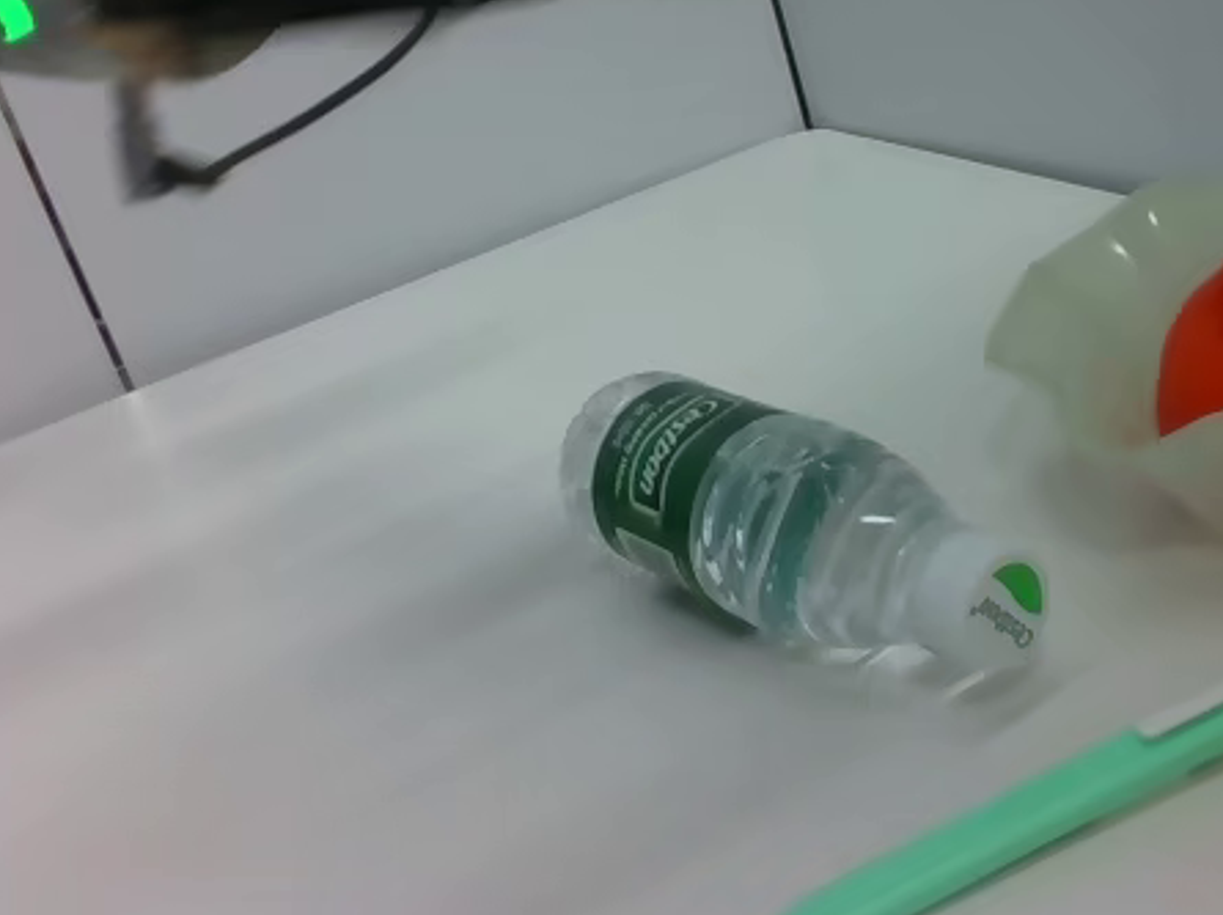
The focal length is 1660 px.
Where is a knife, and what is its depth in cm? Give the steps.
Location: (1029, 817)
Opposite edges: (1022, 784), (1053, 845)
Size in pixels = √((1053 - 1022)² + (845 - 784)²) = 68 px
True size ≈ 1.5 cm
Depth = focal length × true size / size in pixels = 1660 × 1.5 / 68 = 36.6 cm
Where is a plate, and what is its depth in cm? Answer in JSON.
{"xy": [1111, 325], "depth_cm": 53.5}
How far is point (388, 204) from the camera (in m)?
0.901
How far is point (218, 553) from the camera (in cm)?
63.1
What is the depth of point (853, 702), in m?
0.441
